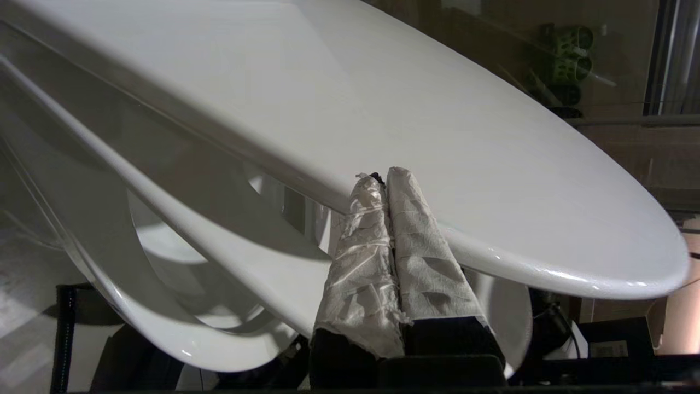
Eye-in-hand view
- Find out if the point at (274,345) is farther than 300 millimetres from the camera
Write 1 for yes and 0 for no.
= 1
